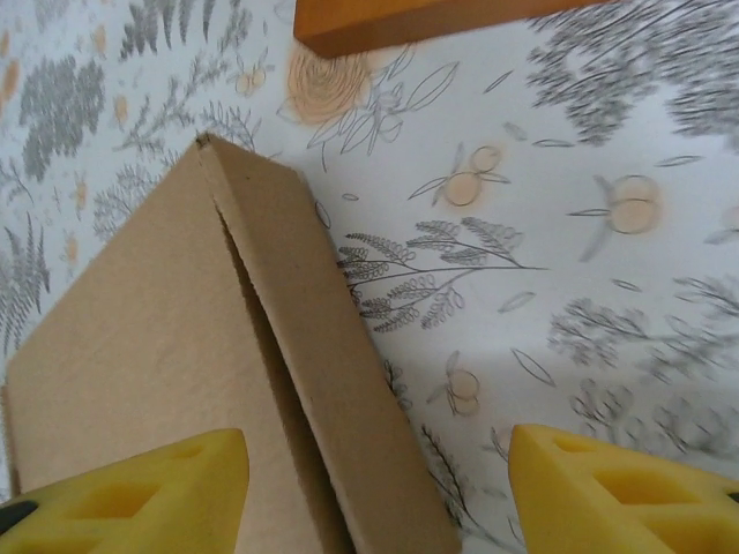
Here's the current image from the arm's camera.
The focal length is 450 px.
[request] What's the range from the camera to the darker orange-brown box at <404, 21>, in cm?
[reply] The darker orange-brown box at <404, 21> sits about 14.0 cm away.
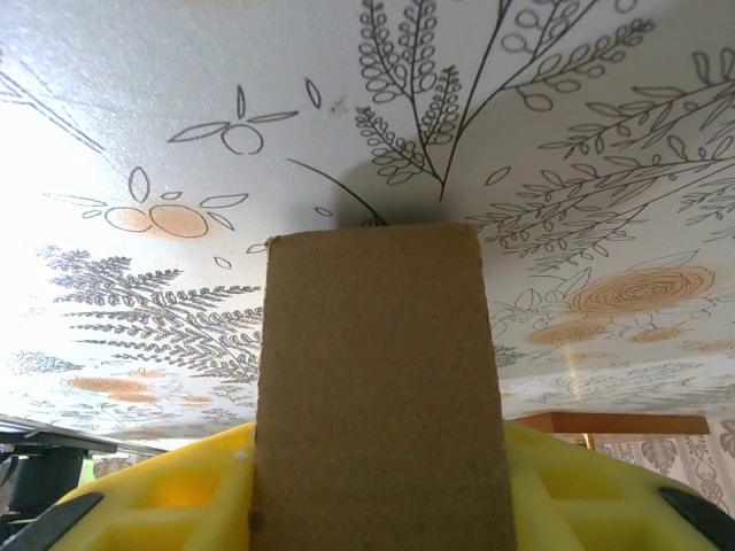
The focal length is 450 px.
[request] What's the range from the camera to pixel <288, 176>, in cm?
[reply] Pixel <288, 176> sits about 7.9 cm away.
